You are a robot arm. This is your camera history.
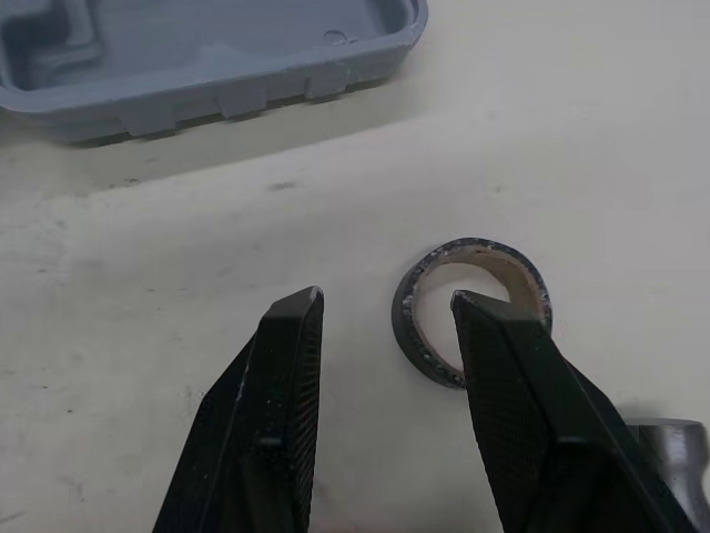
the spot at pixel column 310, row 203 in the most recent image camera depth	13.0 cm
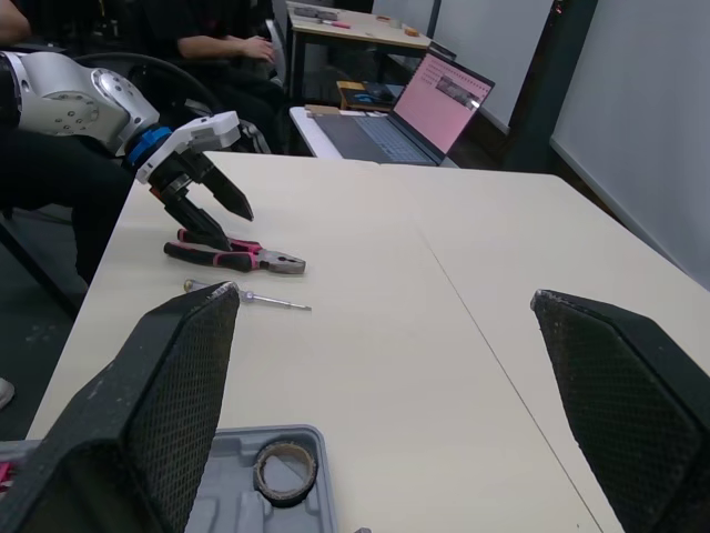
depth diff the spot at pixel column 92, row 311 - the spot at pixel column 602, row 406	33.7 cm
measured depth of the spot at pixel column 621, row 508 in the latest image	7.1 cm
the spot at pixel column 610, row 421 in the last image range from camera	7.4 cm
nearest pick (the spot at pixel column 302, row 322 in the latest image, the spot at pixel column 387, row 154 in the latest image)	the spot at pixel column 302, row 322 in the latest image
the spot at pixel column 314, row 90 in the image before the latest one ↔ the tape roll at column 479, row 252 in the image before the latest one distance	6.8 cm
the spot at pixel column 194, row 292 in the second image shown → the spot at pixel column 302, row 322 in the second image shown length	37.0 cm
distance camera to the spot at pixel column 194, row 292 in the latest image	9.0 cm
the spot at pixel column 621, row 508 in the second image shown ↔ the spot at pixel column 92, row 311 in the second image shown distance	45.3 cm
